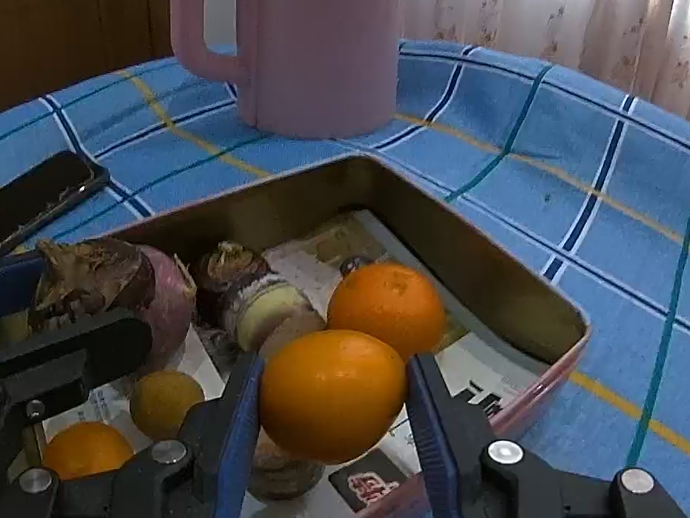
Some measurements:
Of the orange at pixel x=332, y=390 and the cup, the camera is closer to the orange.
